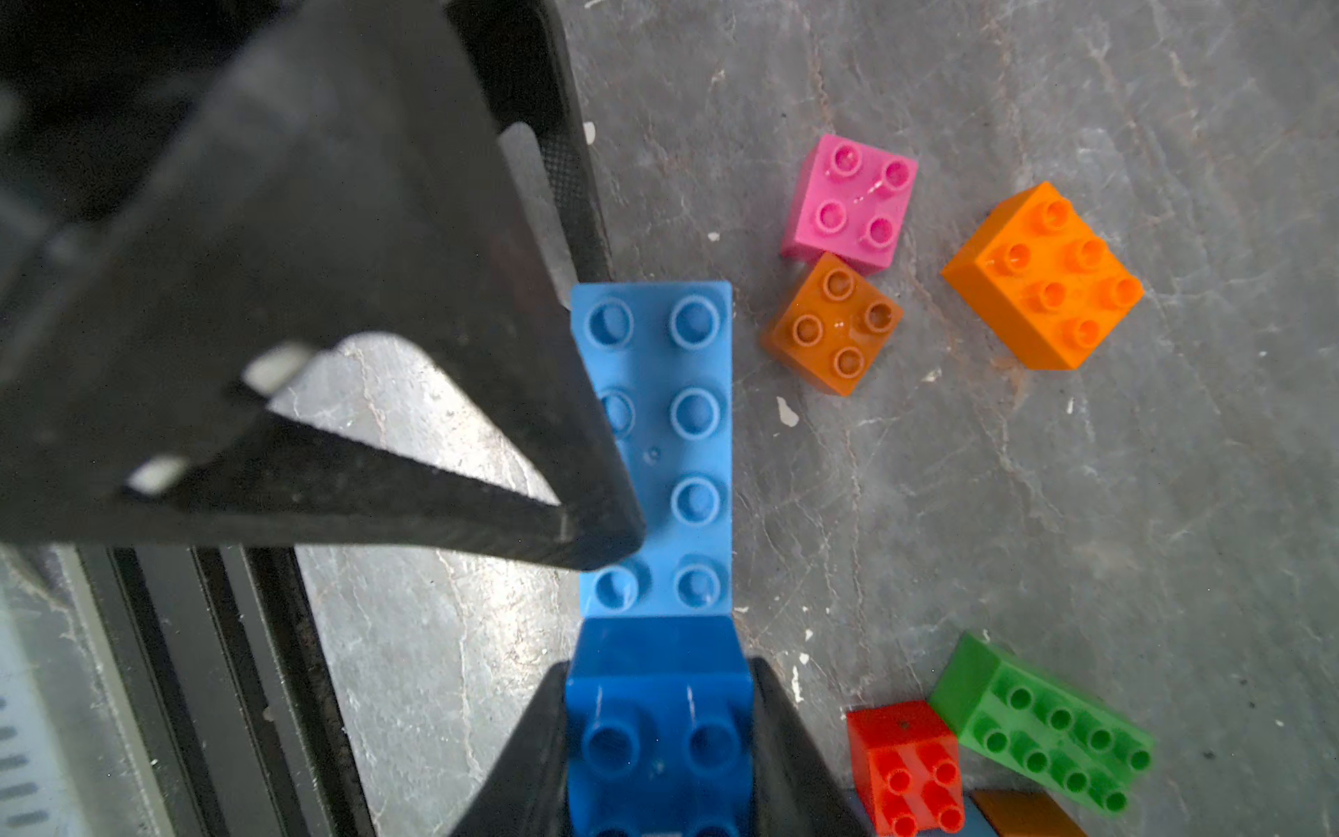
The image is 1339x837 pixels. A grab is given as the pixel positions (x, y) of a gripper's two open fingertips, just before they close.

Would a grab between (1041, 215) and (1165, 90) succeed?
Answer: No

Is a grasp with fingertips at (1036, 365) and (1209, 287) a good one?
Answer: No

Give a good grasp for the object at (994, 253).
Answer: [[955, 359], [1085, 198]]

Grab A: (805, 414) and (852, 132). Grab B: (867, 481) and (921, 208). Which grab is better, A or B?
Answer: A

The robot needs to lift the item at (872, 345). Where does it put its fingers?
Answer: [[746, 257], [908, 297]]

